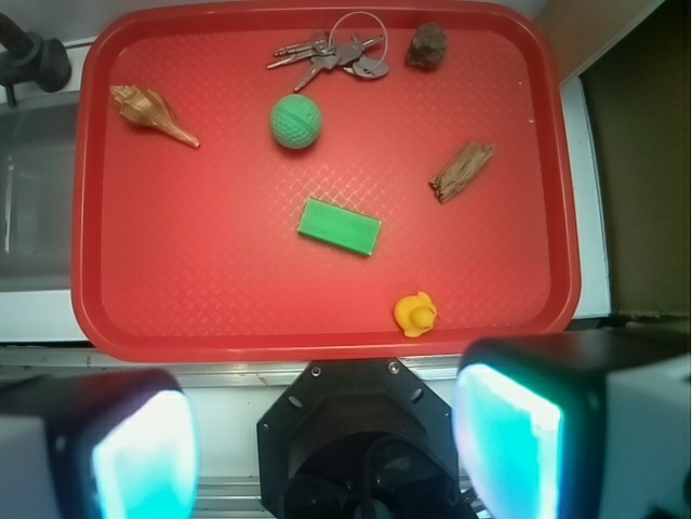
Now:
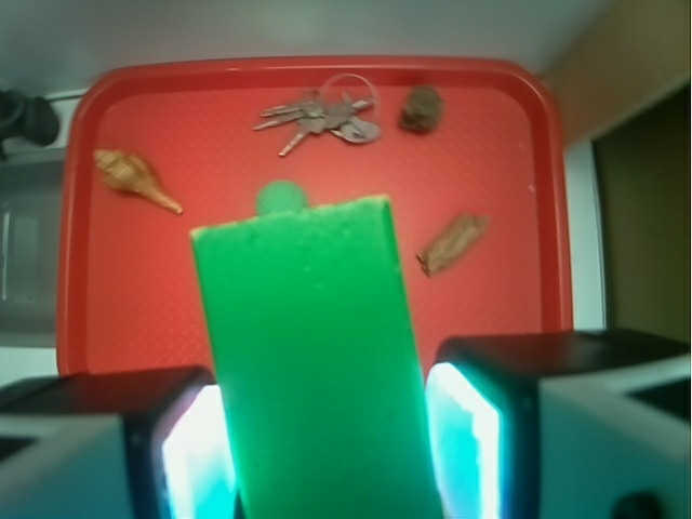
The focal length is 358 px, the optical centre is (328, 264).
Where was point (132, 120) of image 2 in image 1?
[146, 61]
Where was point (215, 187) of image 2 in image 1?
[231, 122]
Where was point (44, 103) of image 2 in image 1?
[59, 45]
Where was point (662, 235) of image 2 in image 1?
[653, 152]
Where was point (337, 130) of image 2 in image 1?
[349, 67]
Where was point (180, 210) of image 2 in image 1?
[196, 144]
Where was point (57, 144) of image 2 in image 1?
[69, 87]
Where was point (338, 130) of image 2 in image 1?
[350, 67]
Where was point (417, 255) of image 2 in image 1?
[430, 182]
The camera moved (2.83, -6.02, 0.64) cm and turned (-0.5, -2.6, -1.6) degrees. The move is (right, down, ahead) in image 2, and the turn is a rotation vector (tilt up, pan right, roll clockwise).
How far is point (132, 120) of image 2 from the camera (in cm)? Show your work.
Same point in image 1: (146, 61)
Lens distortion: too large to triangulate
Estimated depth ≈ 29.6 cm
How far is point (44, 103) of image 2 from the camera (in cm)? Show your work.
Same point in image 1: (59, 45)
Lens distortion: too large to triangulate
Estimated depth ≈ 28.6 cm
